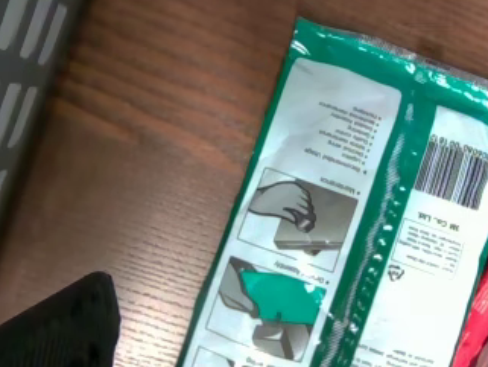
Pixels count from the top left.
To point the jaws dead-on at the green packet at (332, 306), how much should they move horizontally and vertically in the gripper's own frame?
Right: 0.8 centimetres, down: 11.8 centimetres
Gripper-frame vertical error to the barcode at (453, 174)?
Down: 6.4 centimetres
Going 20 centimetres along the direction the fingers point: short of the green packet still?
No
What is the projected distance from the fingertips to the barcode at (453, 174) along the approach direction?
About 15.1 centimetres
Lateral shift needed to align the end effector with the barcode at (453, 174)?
Right: 7.2 centimetres
